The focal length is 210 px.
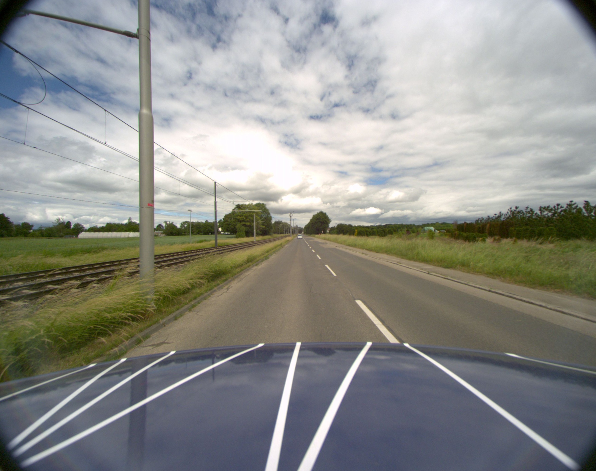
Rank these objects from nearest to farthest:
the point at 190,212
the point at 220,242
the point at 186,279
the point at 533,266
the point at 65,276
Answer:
the point at 186,279 < the point at 533,266 < the point at 65,276 < the point at 190,212 < the point at 220,242

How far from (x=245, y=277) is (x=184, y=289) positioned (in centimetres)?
416

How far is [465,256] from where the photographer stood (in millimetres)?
9988

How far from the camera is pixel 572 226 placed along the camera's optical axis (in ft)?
62.9

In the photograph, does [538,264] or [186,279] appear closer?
[186,279]

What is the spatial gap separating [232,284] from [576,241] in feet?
93.3

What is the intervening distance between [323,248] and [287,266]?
46.3ft

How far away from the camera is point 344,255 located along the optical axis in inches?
685

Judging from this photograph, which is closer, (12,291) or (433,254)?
(12,291)

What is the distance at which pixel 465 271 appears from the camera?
8.33 m

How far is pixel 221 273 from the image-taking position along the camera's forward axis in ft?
23.7

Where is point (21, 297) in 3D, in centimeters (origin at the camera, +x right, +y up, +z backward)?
(-864, -184, -652)

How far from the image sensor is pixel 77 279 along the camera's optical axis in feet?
29.6

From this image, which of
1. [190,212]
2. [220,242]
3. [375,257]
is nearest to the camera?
[375,257]

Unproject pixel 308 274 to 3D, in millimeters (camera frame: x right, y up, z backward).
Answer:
(418, -1567, -9013)

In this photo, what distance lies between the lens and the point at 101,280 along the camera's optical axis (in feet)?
29.2

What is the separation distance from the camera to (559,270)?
6.79 m

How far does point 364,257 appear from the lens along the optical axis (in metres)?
15.4

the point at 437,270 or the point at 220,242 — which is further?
the point at 220,242

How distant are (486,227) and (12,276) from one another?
56.7 metres

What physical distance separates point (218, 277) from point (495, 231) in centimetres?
4289

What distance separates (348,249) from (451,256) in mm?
11923

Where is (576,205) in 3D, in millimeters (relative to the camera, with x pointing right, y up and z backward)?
(28461, 3340, -21466)
